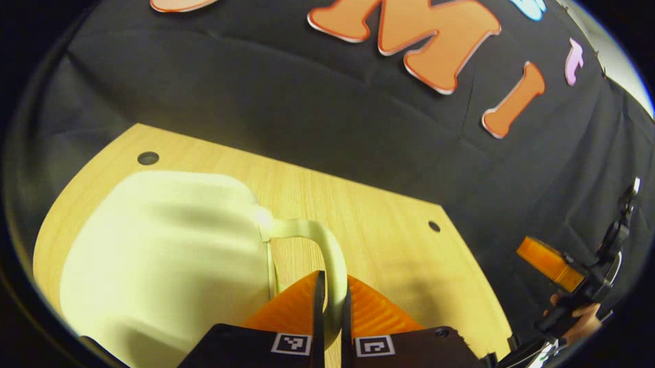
[request] Need the farther of the spot at x=373, y=319 and the spot at x=312, y=290 from the camera.
[reply] the spot at x=312, y=290
[request] checking depth order, the spot at x=434, y=102 or the spot at x=292, y=165 nearer the camera?
[reply] the spot at x=434, y=102
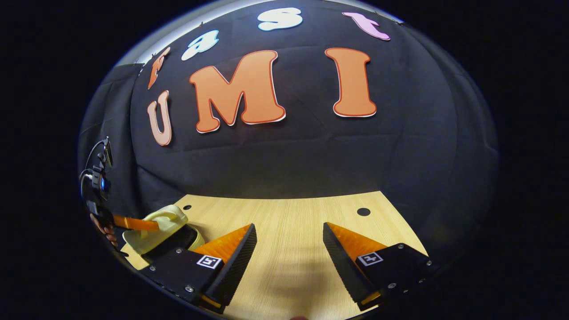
[request] Need the farther of the spot at x=283, y=154 and the spot at x=265, y=254 from the camera.
[reply] the spot at x=283, y=154
[request] checking depth order, the spot at x=386, y=129 or the spot at x=264, y=253 nearer the camera?
[reply] the spot at x=264, y=253
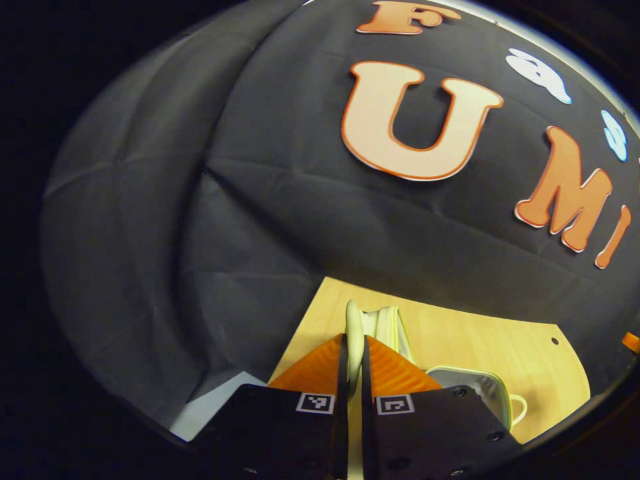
[request] Need the farther of the spot at x=333, y=212 and the spot at x=231, y=248 from the camera.
[reply] the spot at x=231, y=248
[request] checking depth order, the spot at x=227, y=267 or the spot at x=295, y=339 nearer the camera?
[reply] the spot at x=295, y=339
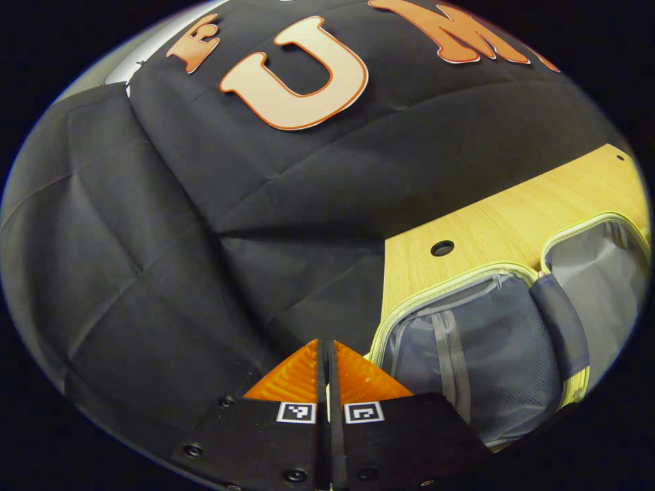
[request] Need the farther of the spot at x=387, y=352 and the spot at x=501, y=322 from the camera.
[reply] the spot at x=387, y=352
[request] checking depth order, the spot at x=268, y=319 or the spot at x=402, y=134 nearer the camera?
[reply] the spot at x=402, y=134
